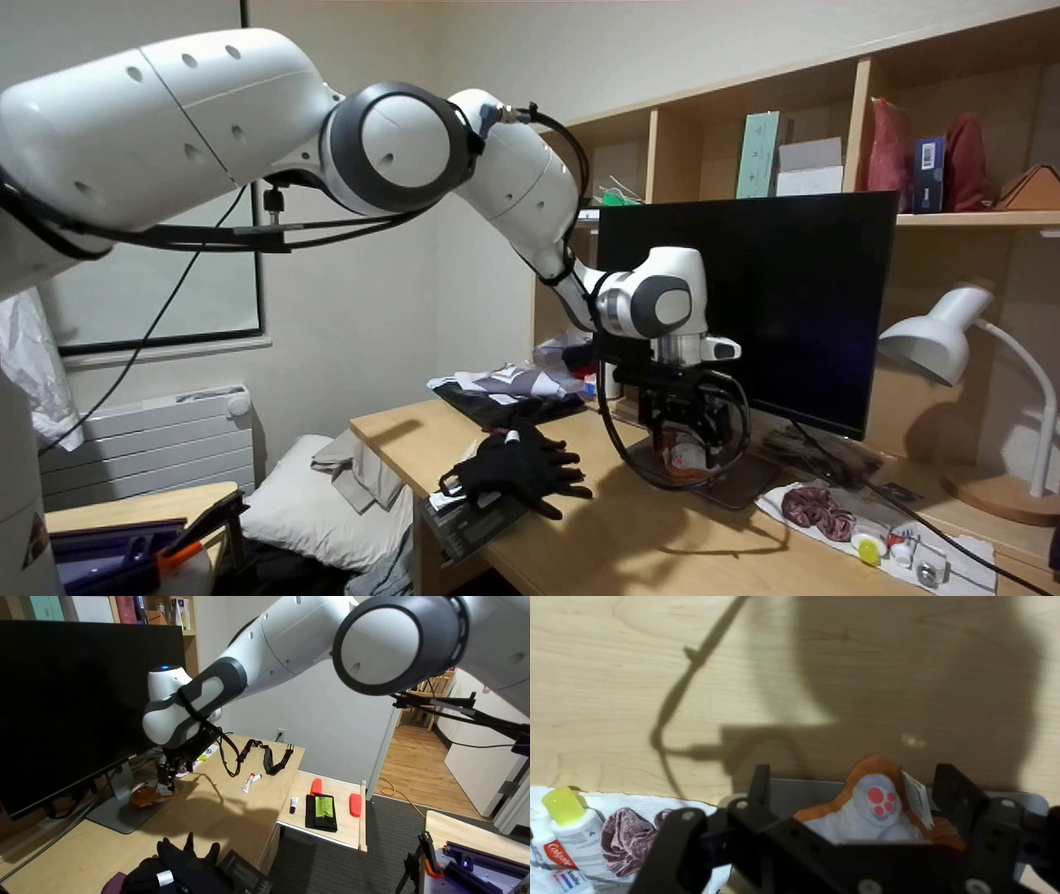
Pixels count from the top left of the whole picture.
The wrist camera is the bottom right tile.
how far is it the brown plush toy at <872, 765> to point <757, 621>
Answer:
around 12.6 centimetres
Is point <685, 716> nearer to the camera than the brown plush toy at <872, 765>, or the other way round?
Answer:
the brown plush toy at <872, 765>
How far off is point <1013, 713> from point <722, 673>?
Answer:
around 21.6 centimetres
